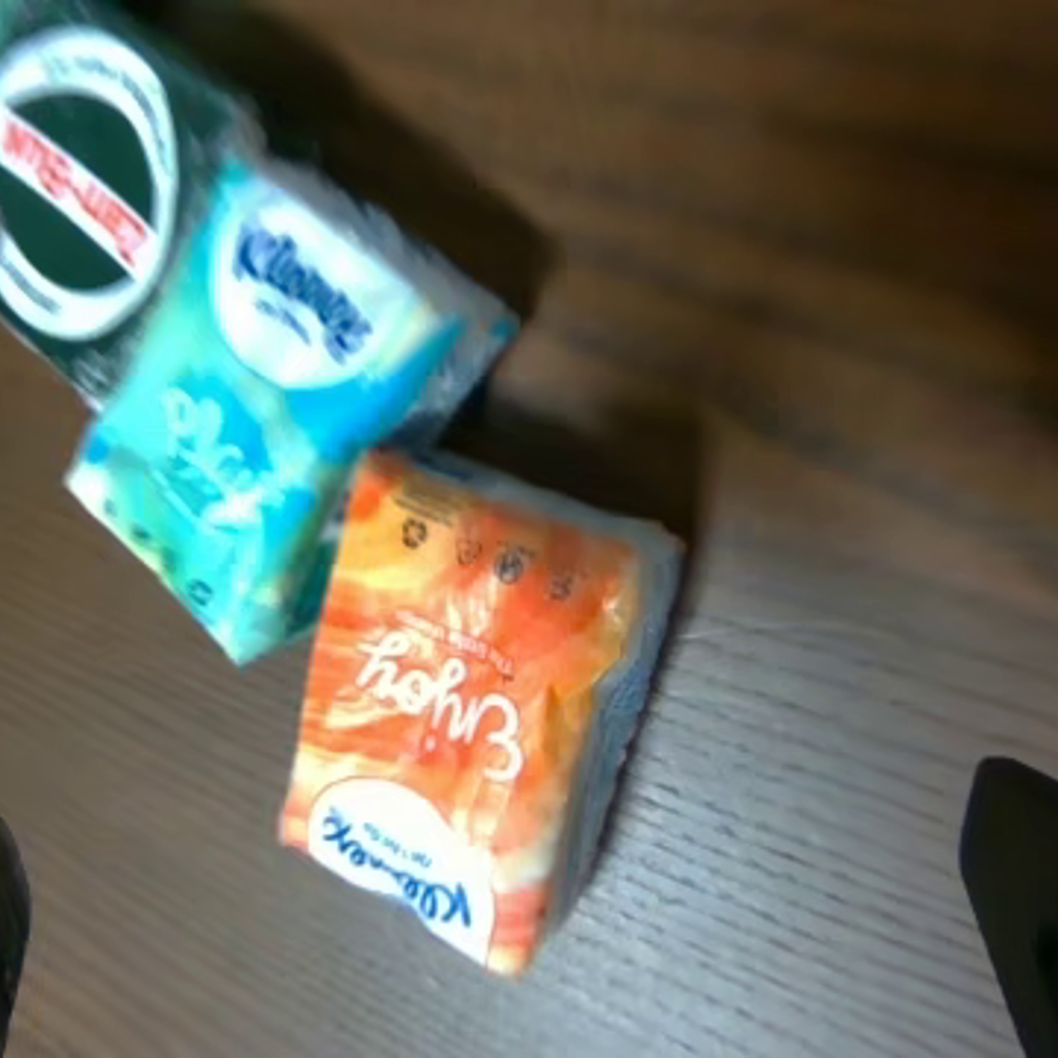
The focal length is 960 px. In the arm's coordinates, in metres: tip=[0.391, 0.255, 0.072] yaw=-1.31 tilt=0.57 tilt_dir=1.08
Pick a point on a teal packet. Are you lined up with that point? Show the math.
Teal packet: at (318, 342)
Where the gripper would land: (634, 726)
Error right in the image ≈ -0.047 m
Error up in the image ≈ 0.060 m
Image right, in the arm's axes = (cos(yaw), sin(yaw)) = (cos(-1.31), sin(-1.31)) = (0.258, -0.966)
Image up, in the arm's axes = (-sin(yaw), cos(yaw)) = (0.966, 0.258)
Move = error right · image right + error up · image up = -0.047 · (0.258, -0.966) + 0.060 · (0.966, 0.258) = (0.046, 0.061) m
Goal = tip + move = (0.391, 0.255) + (0.046, 0.061) = (0.437, 0.316) m
Length of the move = √(0.046² + 0.061²) = 0.076 m
Lined up (within 0.02 m)? 0.076 ≥ 0.02, so no
